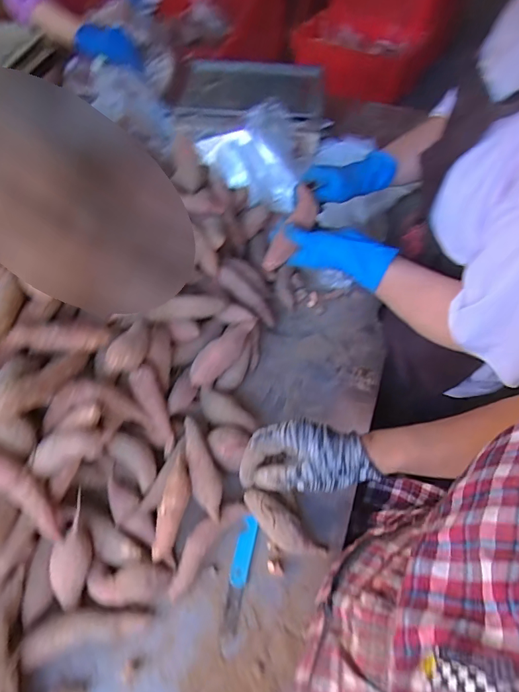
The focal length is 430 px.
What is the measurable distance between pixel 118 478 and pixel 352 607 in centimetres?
31.9

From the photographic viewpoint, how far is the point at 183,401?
58.8 centimetres

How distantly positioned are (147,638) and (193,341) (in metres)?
0.37

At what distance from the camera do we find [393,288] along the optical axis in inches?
21.60

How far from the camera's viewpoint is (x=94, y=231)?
58.3cm

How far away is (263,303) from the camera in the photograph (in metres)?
0.70

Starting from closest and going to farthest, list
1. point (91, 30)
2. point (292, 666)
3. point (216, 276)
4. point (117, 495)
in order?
point (292, 666), point (117, 495), point (216, 276), point (91, 30)

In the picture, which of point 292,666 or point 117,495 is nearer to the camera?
point 292,666

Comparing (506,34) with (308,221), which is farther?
(308,221)

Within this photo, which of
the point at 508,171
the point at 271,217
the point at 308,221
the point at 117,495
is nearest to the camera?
the point at 508,171

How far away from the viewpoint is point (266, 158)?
893mm

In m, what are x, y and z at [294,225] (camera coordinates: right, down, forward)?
(0.049, -0.169, 0.605)

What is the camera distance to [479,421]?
0.41 m

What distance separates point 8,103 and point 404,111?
960 millimetres

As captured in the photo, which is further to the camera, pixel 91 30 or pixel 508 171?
pixel 91 30

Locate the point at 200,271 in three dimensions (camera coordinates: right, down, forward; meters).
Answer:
(-0.094, -0.120, 0.693)

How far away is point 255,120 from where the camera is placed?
2.947ft

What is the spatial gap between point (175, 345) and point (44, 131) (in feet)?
1.57

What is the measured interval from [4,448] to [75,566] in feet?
0.49

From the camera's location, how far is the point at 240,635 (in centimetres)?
46.9

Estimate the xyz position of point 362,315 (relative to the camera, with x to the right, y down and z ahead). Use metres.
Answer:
(0.178, -0.053, 0.745)

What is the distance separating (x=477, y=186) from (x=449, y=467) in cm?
28.7

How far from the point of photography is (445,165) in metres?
0.53
